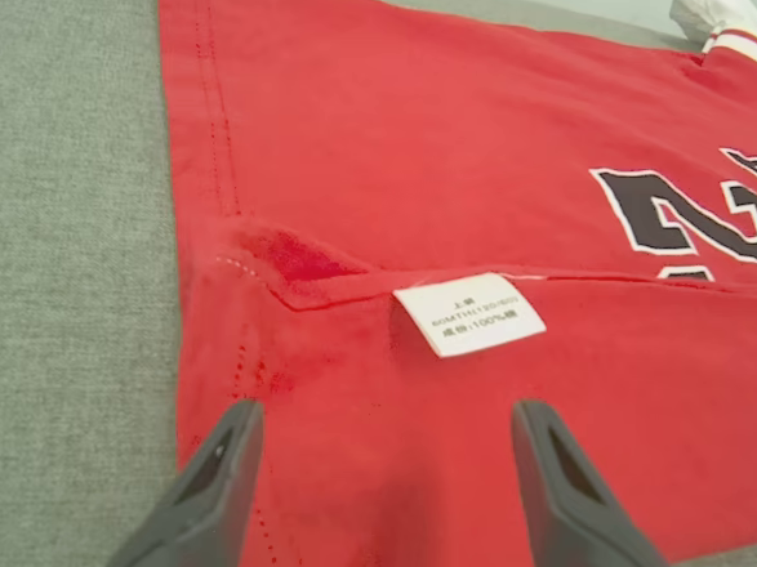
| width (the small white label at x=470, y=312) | 27 millimeters |
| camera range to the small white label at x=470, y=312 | 143 millimeters |
